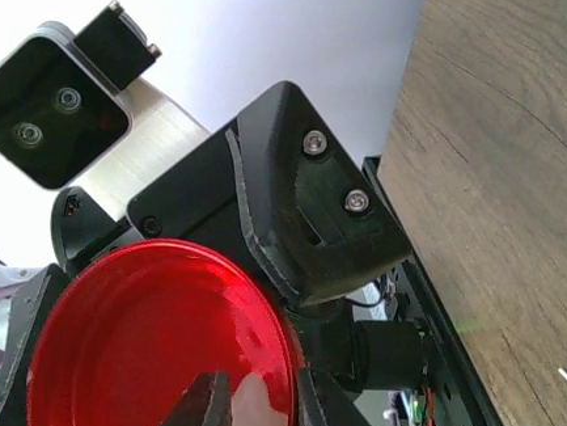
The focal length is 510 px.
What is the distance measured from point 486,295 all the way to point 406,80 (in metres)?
0.277

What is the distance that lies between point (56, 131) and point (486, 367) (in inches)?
13.74

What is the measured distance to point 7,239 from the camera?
723 mm

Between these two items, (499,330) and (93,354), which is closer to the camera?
(93,354)

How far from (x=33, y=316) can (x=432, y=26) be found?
19.01 inches

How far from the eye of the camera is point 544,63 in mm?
343

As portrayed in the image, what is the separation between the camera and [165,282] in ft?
0.382

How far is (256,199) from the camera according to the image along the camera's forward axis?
0.105m

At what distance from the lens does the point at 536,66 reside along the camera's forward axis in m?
0.350

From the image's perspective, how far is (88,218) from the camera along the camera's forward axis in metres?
0.254

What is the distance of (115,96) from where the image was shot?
168 mm

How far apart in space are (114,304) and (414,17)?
0.581 m

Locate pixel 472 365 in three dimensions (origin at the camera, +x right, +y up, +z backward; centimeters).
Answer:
(14.8, -12.0, -40.9)

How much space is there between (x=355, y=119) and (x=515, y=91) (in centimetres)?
30.8

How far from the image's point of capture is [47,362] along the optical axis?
0.111m

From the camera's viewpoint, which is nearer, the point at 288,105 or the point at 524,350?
the point at 288,105

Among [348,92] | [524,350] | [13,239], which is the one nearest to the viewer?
[524,350]

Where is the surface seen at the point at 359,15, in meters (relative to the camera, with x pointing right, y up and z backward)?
(0.087, 0.229, -0.596)

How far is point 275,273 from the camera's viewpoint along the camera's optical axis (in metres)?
0.093

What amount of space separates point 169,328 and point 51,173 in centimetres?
8.6

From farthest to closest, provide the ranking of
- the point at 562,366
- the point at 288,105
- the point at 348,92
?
the point at 348,92 → the point at 562,366 → the point at 288,105

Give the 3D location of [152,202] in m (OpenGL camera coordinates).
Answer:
(-0.044, 0.003, -0.168)

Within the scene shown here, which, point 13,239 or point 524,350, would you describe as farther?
point 13,239
